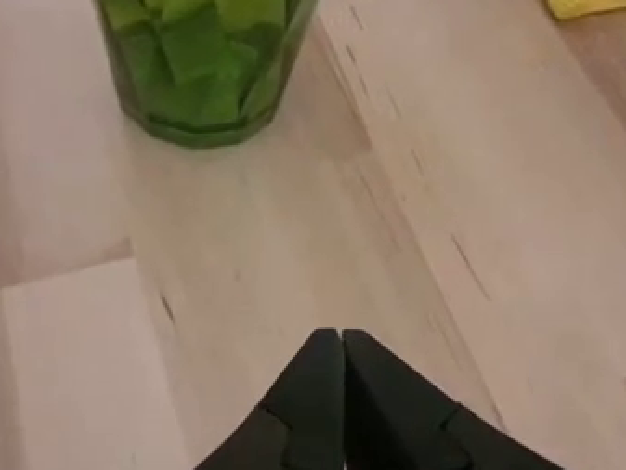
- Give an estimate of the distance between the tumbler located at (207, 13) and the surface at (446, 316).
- Roughly 11.8 cm.
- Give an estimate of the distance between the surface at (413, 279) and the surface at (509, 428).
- Roughly 5.5 cm.
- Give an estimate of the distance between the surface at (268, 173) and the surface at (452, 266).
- Roughly 7.1 cm.
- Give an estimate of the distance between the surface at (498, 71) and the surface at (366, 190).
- Roughly 9.0 cm.
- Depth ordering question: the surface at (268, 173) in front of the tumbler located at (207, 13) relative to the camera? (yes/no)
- No.
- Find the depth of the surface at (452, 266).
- Approximately 20.8 cm.
